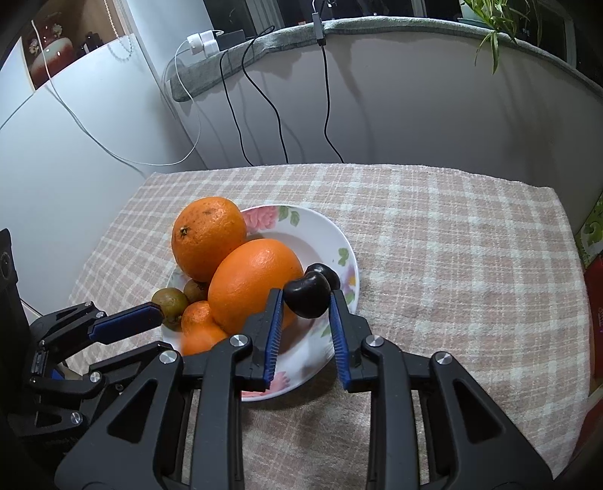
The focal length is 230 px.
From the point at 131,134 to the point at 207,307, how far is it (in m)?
0.536

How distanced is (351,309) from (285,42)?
435 millimetres

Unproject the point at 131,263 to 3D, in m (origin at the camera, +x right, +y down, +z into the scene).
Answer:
(-0.270, 0.040, 0.289)

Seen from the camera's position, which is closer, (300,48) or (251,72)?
(300,48)

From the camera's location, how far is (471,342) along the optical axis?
131 millimetres

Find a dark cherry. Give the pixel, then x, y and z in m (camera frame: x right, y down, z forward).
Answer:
[306, 294], at (0.001, 0.028, 0.113)

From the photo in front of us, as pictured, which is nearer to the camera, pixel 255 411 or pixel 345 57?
pixel 255 411

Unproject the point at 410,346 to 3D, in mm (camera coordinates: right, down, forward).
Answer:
(79, 80, 147)

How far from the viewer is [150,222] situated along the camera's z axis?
1.139 feet

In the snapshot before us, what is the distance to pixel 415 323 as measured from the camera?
0.515 feet

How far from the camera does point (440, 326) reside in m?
0.149

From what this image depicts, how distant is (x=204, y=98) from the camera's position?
462 mm

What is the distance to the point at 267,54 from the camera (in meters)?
0.341

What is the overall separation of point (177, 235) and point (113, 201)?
1.413 ft

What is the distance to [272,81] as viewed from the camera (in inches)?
15.44

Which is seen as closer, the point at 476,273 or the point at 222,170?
the point at 476,273

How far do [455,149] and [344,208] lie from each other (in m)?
0.323

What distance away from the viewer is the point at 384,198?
0.245m

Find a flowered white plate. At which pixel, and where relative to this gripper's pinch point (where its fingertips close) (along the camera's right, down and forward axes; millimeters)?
[320,225], offset (13, -48, 73)
